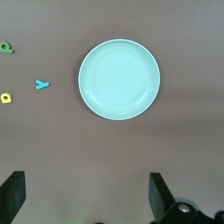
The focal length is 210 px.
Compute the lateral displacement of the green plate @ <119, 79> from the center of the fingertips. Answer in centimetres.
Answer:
right: 5.6 cm
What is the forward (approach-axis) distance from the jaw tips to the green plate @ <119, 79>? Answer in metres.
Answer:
about 0.381 m
